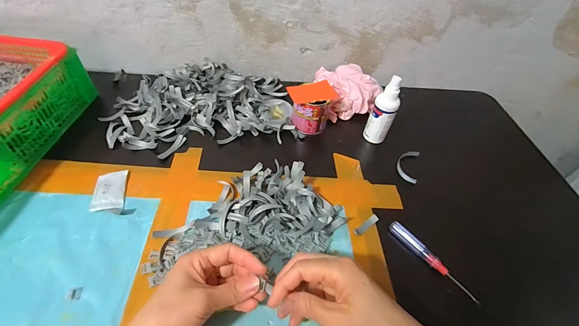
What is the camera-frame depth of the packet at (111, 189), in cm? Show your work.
Opposite edges: (117, 171), (117, 214)
Real size across the line of sight ≈ 6.1 cm
Size in pixels = 214 - 171 = 43 px
Focal length ≈ 280 px
Depth = focal length * real size / size in pixels = 280 * 6.1 / 43 = 39.7 cm
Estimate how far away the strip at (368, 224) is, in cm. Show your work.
Opposite edges: (355, 234), (377, 216)
Real size across the line of sight ≈ 4.0 cm
Size in pixels = sqrt((377 - 355)^2 + (234 - 216)^2) = 28 px
Depth = focal length * real size / size in pixels = 280 * 4.0 / 28 = 40.0 cm
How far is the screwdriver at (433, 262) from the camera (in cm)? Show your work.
Opposite edges: (390, 223), (479, 303)
Real size across the line of sight ≈ 15.5 cm
Size in pixels = sqrt((479 - 390)^2 + (303 - 223)^2) = 120 px
Depth = focal length * real size / size in pixels = 280 * 15.5 / 120 = 36.2 cm
